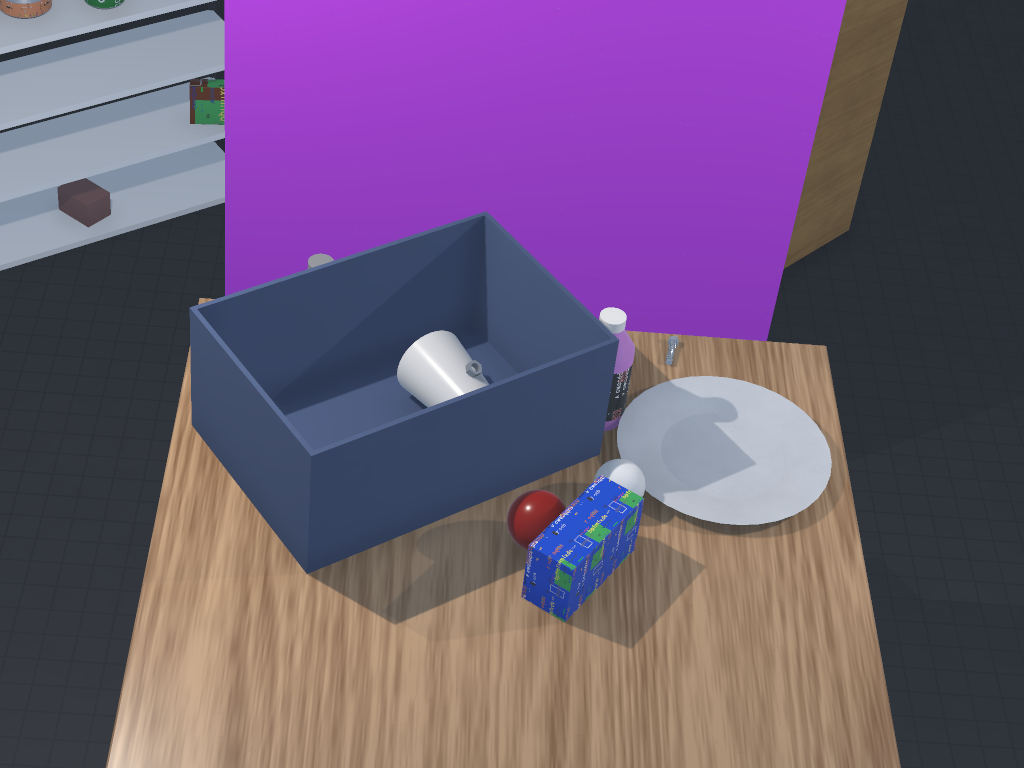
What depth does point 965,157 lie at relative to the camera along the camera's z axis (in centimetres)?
391.3

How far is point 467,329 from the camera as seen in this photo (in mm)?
2370

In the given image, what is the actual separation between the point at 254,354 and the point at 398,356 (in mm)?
204

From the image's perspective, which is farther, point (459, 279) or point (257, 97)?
point (257, 97)

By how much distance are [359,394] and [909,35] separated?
7.766ft

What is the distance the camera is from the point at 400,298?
2.269 meters

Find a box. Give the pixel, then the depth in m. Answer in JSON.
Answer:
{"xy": [582, 548], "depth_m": 2.006}

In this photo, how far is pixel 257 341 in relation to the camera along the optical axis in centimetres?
217.5

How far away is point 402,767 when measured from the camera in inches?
73.87

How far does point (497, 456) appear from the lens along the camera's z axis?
6.954 ft

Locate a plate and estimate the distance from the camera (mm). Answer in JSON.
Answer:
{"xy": [725, 450], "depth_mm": 2250}

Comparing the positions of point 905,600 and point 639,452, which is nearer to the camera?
point 639,452

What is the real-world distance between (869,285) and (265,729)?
77.17 inches

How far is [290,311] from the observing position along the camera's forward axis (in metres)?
2.176

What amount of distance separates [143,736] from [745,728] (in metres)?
0.588

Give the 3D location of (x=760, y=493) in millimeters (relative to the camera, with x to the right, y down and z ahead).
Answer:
(278, 123, 2202)

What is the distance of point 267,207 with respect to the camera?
2.717 metres

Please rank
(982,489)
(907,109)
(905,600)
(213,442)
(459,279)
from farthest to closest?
(907,109) → (982,489) → (905,600) → (459,279) → (213,442)

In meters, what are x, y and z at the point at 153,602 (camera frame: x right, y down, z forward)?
(-0.365, 0.222, 2.002)
